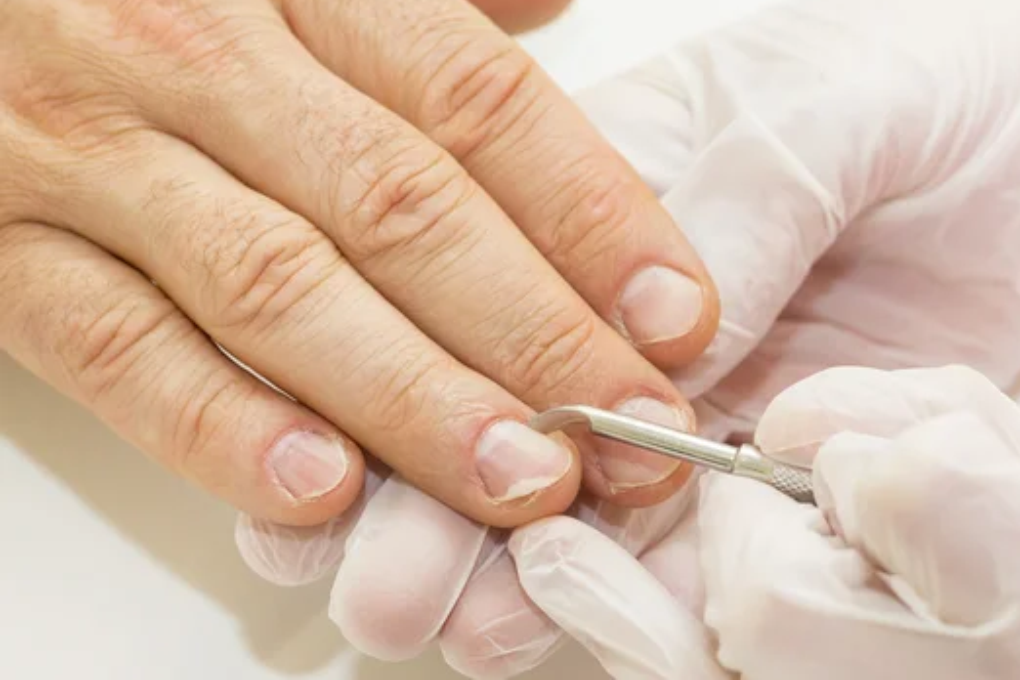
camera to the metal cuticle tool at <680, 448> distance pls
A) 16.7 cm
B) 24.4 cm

B

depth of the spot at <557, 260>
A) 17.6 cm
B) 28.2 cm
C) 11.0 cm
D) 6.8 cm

B

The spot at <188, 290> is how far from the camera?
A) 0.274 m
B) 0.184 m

A

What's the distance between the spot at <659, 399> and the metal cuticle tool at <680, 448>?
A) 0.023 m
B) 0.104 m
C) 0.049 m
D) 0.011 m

A

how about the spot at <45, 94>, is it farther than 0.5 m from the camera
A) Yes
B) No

B

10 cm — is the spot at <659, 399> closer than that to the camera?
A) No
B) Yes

A

